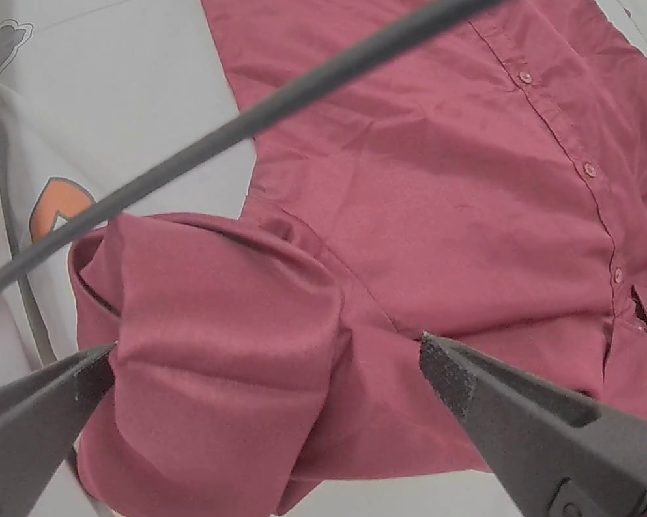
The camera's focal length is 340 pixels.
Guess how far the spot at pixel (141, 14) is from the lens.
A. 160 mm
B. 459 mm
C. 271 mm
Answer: A. 160 mm
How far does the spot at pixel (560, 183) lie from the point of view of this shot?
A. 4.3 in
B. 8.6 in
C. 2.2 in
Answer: B. 8.6 in
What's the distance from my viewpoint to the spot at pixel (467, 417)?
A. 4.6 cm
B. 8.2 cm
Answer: B. 8.2 cm
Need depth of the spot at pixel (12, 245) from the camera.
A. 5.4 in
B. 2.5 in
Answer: A. 5.4 in
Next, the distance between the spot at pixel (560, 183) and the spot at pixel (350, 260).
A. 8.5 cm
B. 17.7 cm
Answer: B. 17.7 cm
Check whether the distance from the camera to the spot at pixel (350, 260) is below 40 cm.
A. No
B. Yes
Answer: B. Yes
